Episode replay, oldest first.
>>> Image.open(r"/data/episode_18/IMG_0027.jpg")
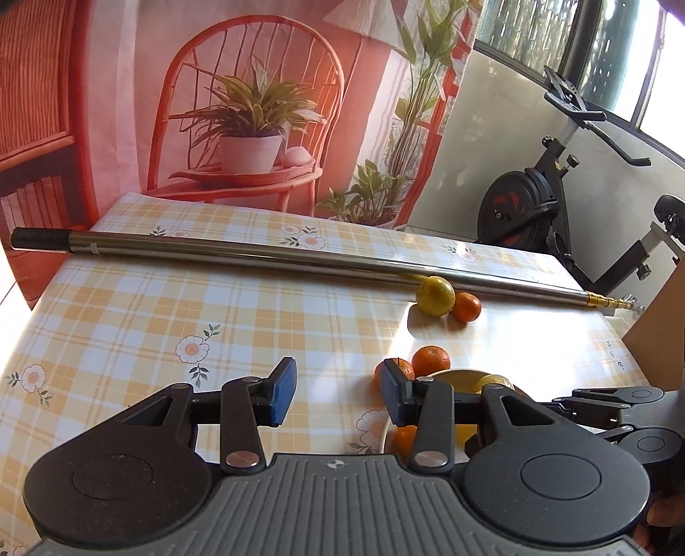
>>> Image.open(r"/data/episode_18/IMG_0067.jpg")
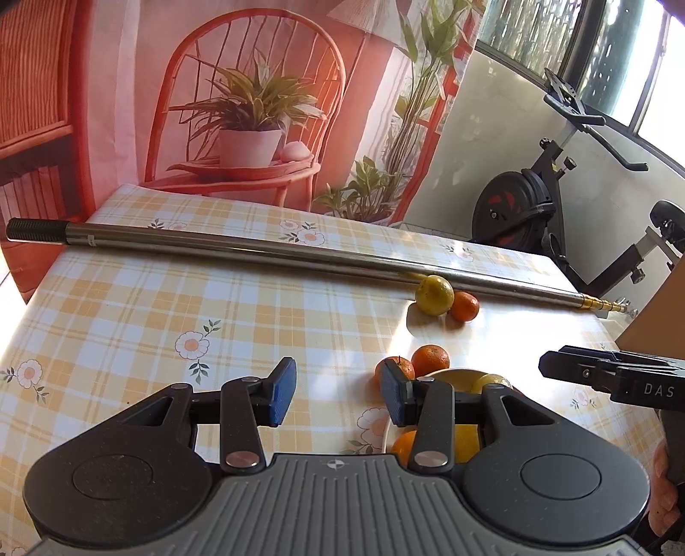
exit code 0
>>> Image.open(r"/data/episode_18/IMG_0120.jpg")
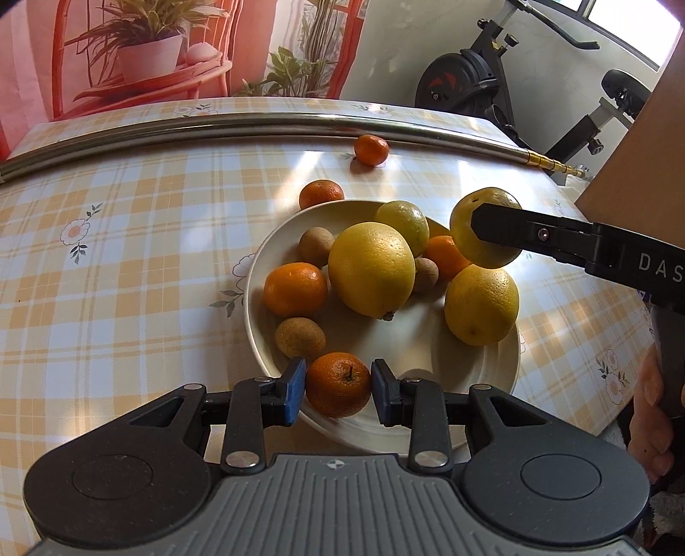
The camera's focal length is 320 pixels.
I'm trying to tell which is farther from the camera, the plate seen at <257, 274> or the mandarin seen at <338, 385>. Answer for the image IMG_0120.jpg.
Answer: plate
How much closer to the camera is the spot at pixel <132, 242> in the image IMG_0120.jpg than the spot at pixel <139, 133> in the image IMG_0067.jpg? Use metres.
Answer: 0.201
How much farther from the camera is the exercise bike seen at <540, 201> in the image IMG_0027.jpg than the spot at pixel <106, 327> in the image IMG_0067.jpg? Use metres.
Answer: 0.825
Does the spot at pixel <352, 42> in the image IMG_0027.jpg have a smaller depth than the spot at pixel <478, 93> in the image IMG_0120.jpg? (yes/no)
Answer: yes
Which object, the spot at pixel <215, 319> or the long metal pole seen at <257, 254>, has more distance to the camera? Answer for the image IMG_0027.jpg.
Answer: long metal pole seen at <257, 254>
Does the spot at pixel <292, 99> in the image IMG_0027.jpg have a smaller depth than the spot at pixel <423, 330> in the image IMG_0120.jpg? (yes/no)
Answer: no
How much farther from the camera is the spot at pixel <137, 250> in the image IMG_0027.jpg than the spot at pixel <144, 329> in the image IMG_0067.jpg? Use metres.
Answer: 0.066
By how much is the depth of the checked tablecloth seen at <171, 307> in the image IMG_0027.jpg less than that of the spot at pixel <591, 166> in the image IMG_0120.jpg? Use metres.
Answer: 0.421
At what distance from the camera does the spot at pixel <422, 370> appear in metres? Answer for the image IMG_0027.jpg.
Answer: 0.282
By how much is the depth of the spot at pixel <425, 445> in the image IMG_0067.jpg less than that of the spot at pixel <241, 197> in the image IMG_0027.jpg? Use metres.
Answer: 0.575
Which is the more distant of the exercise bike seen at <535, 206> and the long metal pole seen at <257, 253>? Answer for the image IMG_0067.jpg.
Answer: exercise bike
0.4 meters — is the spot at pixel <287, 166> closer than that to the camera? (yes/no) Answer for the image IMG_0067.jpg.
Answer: no
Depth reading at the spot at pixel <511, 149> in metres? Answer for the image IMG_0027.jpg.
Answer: 1.330
